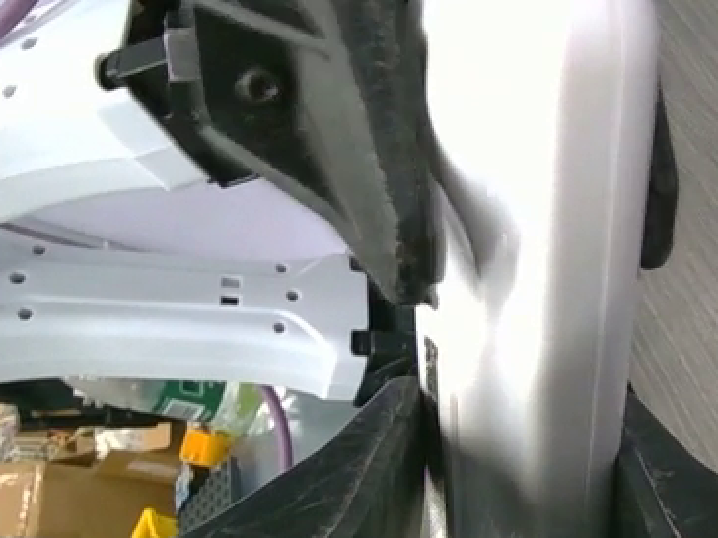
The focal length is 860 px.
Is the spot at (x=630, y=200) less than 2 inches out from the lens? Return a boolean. False
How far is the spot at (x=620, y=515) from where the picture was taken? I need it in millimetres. 108 millimetres.
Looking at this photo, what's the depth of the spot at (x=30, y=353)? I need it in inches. 16.6 inches.
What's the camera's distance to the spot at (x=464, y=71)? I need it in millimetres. 94 millimetres.
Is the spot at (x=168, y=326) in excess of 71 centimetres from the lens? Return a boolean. False
